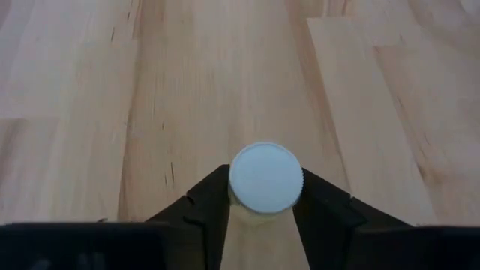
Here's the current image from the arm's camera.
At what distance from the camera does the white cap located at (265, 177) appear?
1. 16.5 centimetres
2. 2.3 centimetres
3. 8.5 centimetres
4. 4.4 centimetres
3
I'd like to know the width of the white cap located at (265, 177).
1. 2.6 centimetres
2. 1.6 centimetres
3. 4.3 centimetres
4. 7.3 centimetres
1
